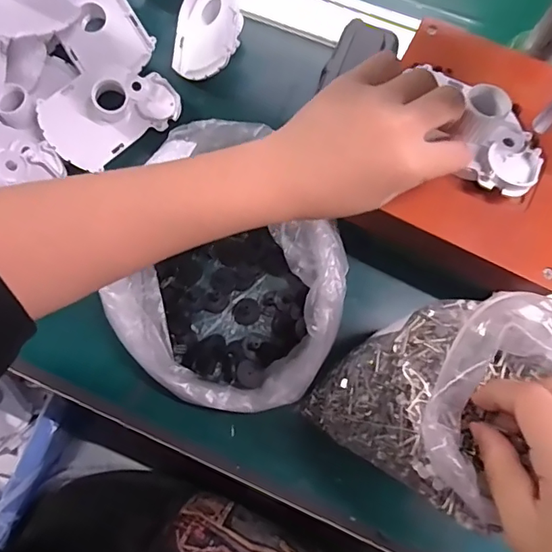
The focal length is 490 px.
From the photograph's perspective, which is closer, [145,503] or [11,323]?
[11,323]

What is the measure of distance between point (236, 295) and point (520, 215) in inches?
7.78

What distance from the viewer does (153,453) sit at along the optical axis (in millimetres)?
486

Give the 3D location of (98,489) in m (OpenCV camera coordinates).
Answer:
(-0.173, 0.207, 0.478)

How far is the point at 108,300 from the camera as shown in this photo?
0.337m

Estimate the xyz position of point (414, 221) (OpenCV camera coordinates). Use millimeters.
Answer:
(88, -35, 315)

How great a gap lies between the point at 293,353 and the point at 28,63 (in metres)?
0.297

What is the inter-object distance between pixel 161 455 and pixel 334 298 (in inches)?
10.75

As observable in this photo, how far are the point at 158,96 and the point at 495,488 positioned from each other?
13.67 inches

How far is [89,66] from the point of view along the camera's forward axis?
0.382 metres

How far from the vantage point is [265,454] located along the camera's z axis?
0.342 metres

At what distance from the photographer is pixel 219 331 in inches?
14.13

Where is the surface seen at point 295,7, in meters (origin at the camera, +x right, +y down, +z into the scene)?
(0.017, -0.230, 0.412)

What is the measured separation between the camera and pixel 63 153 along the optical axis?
36.9 centimetres

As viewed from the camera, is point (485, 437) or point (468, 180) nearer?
point (485, 437)

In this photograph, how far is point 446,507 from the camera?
0.847 ft

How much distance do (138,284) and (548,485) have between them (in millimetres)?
256

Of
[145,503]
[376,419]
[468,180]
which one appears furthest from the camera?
[145,503]

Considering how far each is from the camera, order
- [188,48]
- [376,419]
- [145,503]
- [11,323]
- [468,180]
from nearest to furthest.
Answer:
[11,323] → [376,419] → [468,180] → [188,48] → [145,503]

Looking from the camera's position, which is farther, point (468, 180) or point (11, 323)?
point (468, 180)

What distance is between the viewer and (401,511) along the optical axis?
33.4 centimetres

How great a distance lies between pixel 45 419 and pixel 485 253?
44.4 centimetres

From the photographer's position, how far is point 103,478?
484mm
